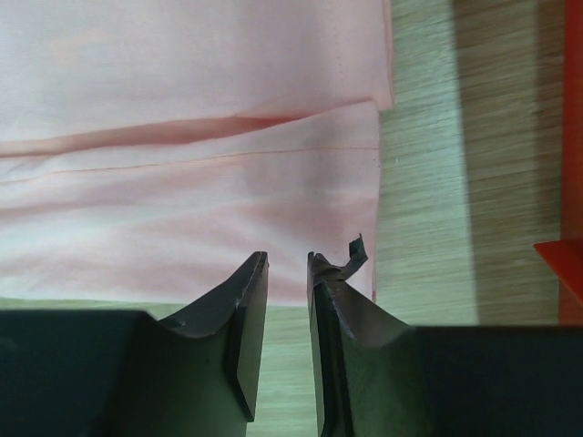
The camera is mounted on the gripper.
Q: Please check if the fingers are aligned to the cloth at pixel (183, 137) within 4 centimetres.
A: no
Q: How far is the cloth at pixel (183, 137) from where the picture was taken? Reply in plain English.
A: The distance from the camera to the cloth at pixel (183, 137) is 17 centimetres.
